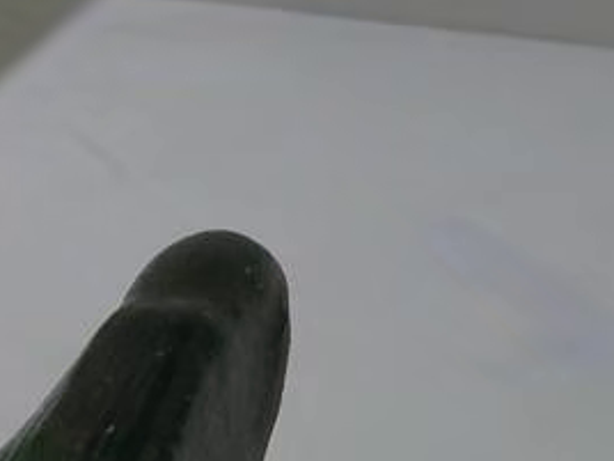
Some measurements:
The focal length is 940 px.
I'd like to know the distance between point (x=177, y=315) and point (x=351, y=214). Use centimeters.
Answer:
34.2 centimeters
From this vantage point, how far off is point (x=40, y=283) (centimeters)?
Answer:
35.4 centimeters
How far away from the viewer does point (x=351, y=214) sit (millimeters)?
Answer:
419 millimeters
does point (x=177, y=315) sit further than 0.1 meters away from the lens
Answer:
no
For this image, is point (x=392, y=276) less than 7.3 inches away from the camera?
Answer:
no
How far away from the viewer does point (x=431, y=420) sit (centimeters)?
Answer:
29.7 centimeters
